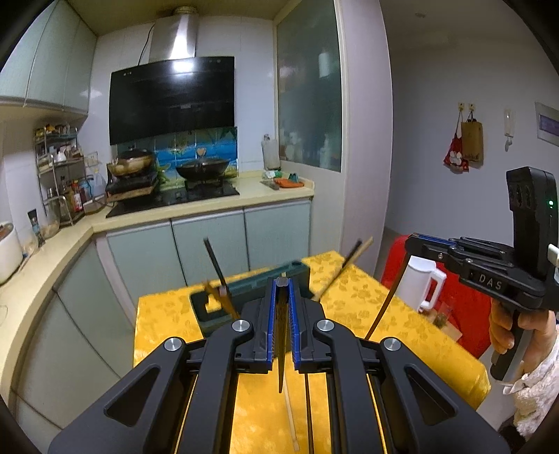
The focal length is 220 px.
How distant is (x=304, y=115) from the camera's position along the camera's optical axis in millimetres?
1122

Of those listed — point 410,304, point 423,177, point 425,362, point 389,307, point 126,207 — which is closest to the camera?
point 425,362

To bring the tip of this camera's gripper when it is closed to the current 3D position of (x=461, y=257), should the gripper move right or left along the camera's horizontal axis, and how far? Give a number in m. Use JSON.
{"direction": "right", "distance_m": 0.148}

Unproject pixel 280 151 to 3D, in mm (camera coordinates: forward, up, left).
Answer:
(1539, 607, -6)

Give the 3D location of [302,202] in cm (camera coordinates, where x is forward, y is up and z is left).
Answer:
(117.4, 16.1, -12.7)

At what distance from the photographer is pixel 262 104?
1.392 metres

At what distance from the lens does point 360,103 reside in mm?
780

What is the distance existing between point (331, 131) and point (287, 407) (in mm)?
1035

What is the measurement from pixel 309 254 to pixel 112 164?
128.4 cm

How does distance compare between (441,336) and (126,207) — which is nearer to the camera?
(441,336)

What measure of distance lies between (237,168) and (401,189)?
69.09 inches

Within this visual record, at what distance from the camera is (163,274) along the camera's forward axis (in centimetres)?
100.9

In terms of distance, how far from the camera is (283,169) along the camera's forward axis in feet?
4.866

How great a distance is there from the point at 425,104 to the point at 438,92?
0.693ft

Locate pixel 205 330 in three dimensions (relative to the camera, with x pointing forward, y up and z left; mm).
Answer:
(263, -135, 101)

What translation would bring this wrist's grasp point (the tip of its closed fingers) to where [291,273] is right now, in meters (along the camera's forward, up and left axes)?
(0.237, -0.037, -0.022)

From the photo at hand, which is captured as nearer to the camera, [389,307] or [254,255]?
[389,307]

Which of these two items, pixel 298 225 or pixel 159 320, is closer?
pixel 159 320

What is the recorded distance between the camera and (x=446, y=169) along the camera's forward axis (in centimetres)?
150.1

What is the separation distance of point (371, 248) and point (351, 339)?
1.177 meters

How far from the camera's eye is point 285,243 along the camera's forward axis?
48.73 inches

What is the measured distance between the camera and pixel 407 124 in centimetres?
175.7

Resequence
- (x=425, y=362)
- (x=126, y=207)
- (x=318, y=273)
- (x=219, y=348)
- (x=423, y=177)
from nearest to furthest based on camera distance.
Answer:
(x=219, y=348) < (x=425, y=362) < (x=318, y=273) < (x=126, y=207) < (x=423, y=177)

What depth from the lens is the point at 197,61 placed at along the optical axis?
0.983 m

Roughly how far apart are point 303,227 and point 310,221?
5.4cm

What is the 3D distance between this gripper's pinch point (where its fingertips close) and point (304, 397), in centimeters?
30.0

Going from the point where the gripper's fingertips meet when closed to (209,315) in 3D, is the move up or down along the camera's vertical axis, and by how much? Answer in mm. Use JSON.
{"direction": "down", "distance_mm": 109}
